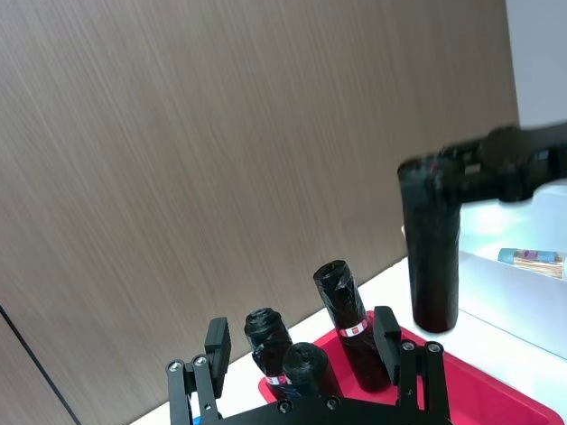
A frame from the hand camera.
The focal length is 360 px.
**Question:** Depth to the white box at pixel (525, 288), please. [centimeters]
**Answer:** 38.7

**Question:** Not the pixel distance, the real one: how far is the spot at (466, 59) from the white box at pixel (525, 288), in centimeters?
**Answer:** 50.9

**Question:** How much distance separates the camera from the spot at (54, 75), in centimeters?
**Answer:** 42.5

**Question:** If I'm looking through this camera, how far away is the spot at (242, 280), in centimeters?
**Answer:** 56.3

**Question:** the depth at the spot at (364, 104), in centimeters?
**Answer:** 61.3

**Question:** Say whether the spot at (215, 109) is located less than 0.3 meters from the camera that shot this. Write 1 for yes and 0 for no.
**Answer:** 0

